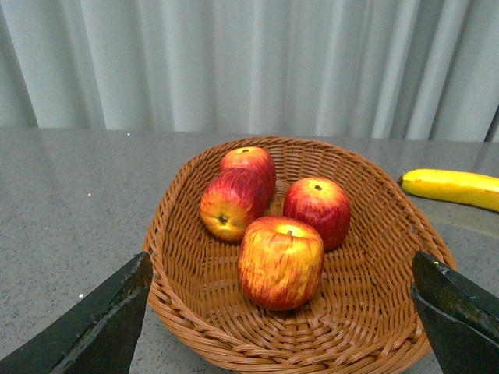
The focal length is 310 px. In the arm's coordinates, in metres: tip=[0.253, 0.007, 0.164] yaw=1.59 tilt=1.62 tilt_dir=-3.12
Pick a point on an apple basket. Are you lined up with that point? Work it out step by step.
Apple basket: pixel (359, 326)
Spot straight below the gripper: below the image
Gap right in the image ≈ 0.080 m
Gap up in the image ≈ 0.082 m
Image right, in the arm's axes = (cos(yaw), sin(yaw)) = (cos(1.59), sin(1.59)) = (-0.019, 1.000)
Image up, in the arm's axes = (-sin(yaw), cos(yaw)) = (-1.000, -0.019)
Move = gap right × image right + gap up × image up = 0.080 × (-0.019, 1.000) + 0.082 × (-1.000, -0.019) = (-0.084, 0.078) m
Goal = tip + move = (0.253, 0.007) + (-0.084, 0.078) = (0.169, 0.085) m
Distance to move = √((-0.084)² + 0.078²) = 0.115 m
Lined up (within 0.02 m)? 0.115 ≥ 0.02, so no
